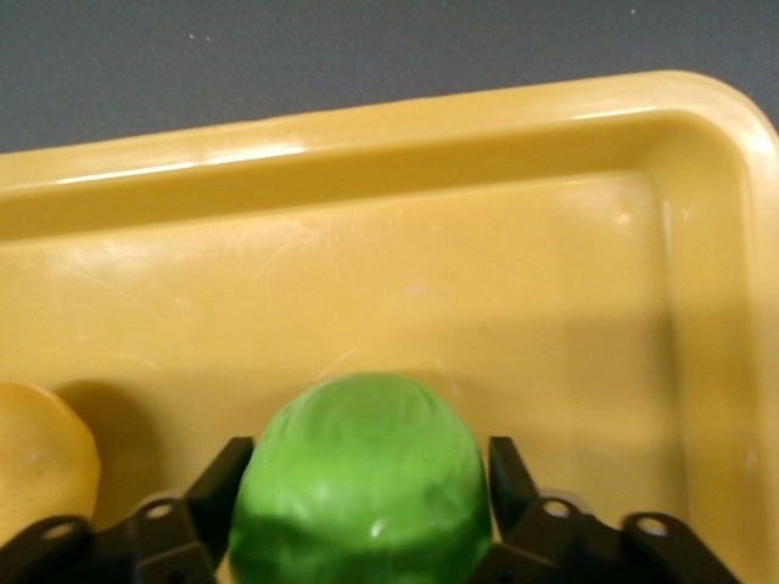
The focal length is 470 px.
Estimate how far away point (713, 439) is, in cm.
16.0
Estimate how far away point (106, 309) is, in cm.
18.2
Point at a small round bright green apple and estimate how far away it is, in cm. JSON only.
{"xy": [363, 481], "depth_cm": 11.3}
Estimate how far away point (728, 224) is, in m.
0.149
